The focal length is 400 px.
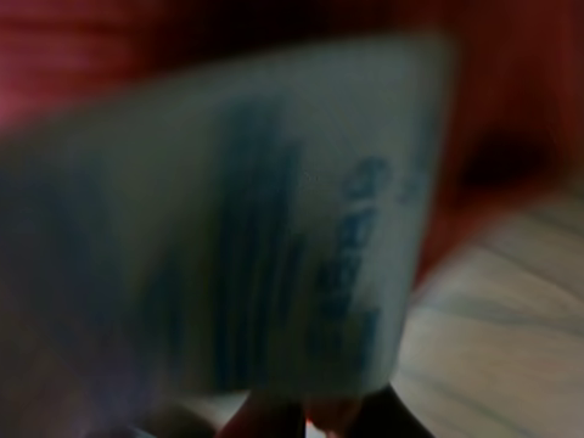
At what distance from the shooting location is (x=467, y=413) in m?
0.138

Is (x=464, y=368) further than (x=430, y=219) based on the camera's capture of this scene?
Yes

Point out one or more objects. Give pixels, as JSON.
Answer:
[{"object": "pale garment label", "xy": [237, 231]}]

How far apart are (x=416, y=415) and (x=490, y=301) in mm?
73

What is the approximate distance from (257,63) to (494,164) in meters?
0.054

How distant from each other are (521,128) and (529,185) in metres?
0.014

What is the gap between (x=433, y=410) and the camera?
0.145m

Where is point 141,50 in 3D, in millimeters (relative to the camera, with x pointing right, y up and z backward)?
(-34, 38, -90)

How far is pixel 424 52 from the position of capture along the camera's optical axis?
7.2 centimetres

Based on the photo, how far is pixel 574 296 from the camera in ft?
0.303

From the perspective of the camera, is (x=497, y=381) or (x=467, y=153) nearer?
(x=467, y=153)

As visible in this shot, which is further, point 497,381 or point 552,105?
point 497,381

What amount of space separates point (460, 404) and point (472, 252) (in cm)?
7.2

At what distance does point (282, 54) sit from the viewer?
0.081 m

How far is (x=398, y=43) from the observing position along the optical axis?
0.238 ft

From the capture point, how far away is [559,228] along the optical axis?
0.083 m

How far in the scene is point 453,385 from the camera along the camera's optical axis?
0.431 ft

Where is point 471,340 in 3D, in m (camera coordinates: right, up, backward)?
(0.054, -0.036, -0.115)
